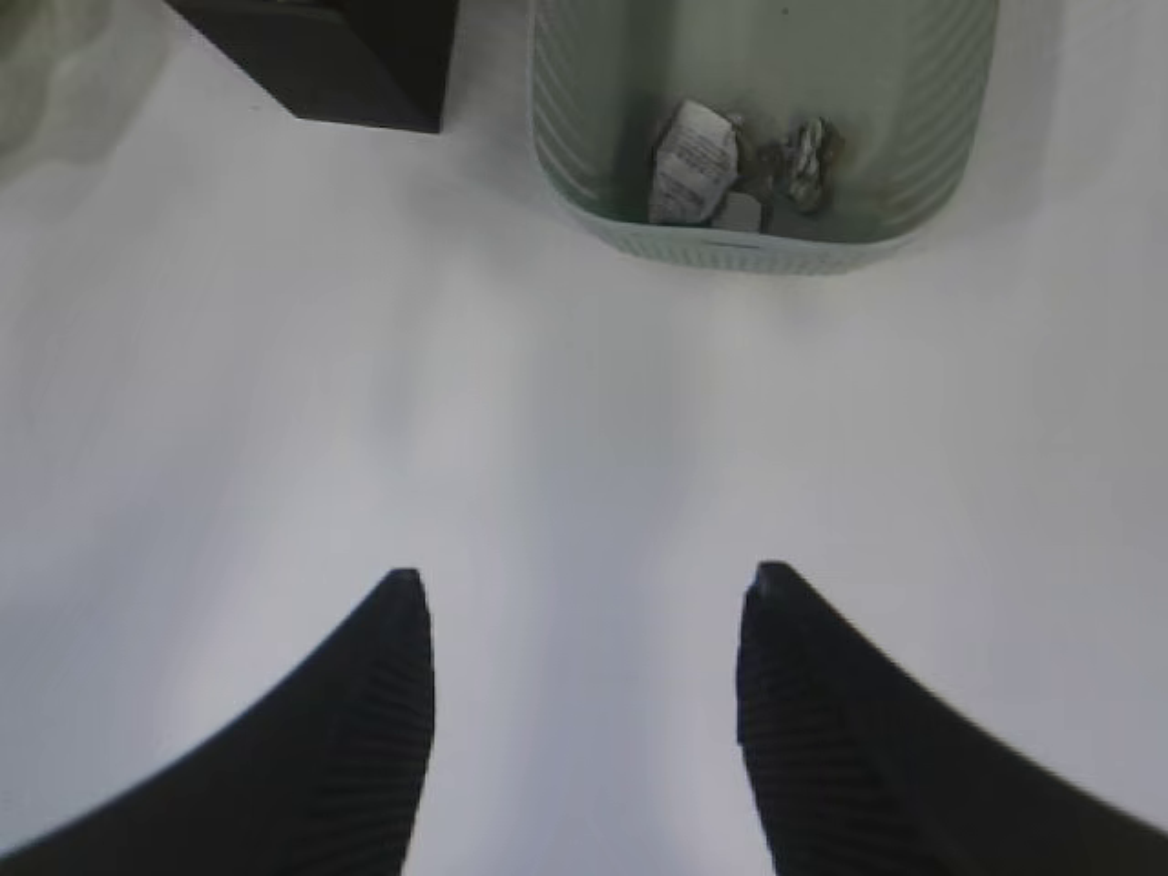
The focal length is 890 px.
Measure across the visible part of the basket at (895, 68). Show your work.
Actual span ≈ 15.0 cm
Edge pixels: (533, 136), (973, 136)
Apparent span = 973 − 533 = 440 px
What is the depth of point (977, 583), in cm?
36.8
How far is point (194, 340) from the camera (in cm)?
42.5
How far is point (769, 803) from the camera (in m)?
0.106
